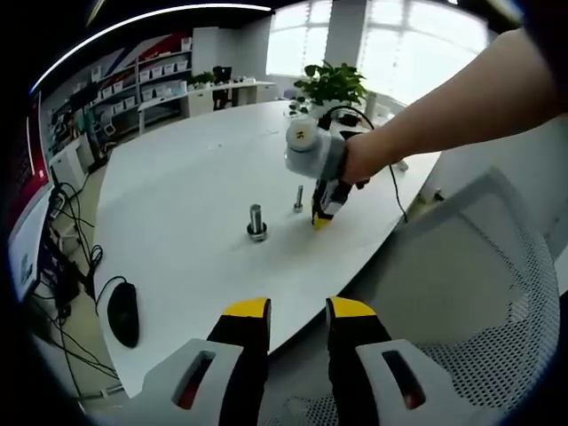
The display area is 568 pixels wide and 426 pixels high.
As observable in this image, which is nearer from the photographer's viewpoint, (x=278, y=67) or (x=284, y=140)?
(x=284, y=140)

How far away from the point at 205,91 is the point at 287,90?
5.402 ft

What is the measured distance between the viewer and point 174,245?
297 millimetres

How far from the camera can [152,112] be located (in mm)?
3277

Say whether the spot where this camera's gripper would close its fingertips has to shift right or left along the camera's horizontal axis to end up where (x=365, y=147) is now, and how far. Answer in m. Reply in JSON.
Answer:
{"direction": "right", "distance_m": 0.090}

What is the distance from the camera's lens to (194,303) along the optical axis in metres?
0.23

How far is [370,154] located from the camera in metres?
0.22

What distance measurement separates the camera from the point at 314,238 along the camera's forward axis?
0.34 m

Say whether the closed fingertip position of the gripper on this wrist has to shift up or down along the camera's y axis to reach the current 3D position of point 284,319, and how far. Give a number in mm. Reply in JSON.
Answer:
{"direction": "down", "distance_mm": 94}

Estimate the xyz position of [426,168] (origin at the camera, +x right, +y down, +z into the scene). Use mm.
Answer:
(596, -220, 688)

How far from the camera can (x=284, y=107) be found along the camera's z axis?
43.35 inches

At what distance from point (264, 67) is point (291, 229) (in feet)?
15.68

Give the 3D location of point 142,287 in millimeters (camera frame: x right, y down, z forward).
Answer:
(-262, 122, 224)

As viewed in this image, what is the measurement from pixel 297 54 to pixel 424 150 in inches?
165.16

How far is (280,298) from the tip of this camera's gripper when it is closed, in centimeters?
15.1

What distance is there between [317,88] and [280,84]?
3.45 m

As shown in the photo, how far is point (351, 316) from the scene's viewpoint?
0.265 feet

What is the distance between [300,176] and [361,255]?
26.6 centimetres

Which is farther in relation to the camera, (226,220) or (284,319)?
(226,220)

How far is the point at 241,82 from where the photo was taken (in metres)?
3.01

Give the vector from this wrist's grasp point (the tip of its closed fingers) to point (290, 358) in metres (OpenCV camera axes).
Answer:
(-0.004, 0.137, 0.073)

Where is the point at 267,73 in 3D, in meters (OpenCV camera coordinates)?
(-0.674, -3.416, 3.502)

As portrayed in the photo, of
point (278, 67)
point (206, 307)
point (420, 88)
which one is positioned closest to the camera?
point (206, 307)

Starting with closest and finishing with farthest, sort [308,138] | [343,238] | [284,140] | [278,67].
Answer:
[308,138], [343,238], [284,140], [278,67]

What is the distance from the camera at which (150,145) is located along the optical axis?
619 mm

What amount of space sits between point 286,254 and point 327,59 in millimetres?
3676
